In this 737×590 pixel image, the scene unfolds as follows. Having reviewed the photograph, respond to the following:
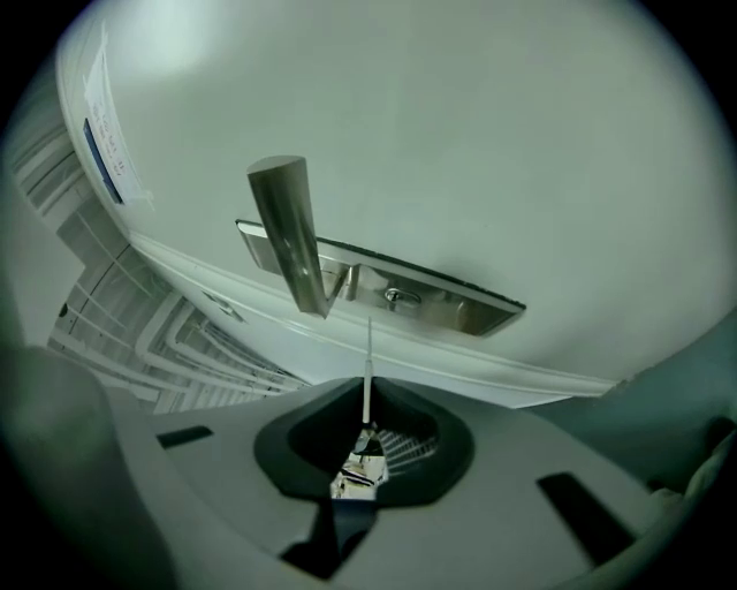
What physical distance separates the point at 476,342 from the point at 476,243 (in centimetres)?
16.7

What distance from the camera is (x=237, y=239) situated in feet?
0.582

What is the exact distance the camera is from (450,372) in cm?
29.0

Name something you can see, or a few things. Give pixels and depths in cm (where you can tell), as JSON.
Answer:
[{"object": "lock plate", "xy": [381, 284], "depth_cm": 15.9}, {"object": "lever", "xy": [289, 234], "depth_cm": 10.1}, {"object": "thin metal key", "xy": [369, 376]}]

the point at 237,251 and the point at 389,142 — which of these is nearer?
the point at 389,142

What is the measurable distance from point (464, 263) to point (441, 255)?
2.0 centimetres

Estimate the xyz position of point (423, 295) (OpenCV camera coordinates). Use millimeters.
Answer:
(48, 2, 155)

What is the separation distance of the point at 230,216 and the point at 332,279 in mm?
134

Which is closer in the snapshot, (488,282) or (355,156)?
(355,156)

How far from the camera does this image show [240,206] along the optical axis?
13.6 centimetres

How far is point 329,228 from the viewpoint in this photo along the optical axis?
0.136 meters

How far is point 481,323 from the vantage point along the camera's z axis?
164 mm

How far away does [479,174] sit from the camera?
0.076 meters

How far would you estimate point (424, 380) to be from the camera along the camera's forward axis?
473mm

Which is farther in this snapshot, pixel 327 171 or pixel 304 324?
pixel 304 324

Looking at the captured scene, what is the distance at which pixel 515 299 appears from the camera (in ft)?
0.442

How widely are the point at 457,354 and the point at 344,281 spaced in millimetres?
218

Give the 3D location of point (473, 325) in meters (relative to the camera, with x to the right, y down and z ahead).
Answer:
(0.112, 0.035, 0.171)
